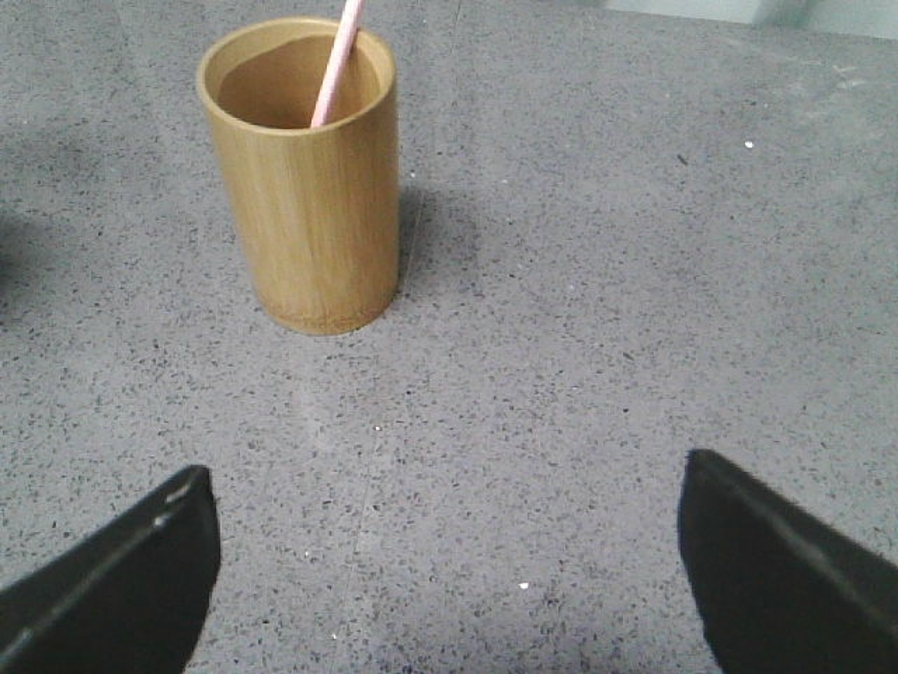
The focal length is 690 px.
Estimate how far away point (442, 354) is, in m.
0.36
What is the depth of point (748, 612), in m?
0.09
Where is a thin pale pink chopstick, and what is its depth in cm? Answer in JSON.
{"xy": [351, 27], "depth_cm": 29.7}
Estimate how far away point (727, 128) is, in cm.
48.8
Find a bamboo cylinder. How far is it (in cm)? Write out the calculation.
Pixel: (313, 193)
Edge pixels: (224, 178), (398, 172)
Size in pixels = sqrt((398 - 224)^2 + (178 - 172)^2) = 174 px
Actual size ≈ 7.3 cm
Depth = focal length * actual size / size in pixels = 690 * 7.3 / 174 = 28.9 cm
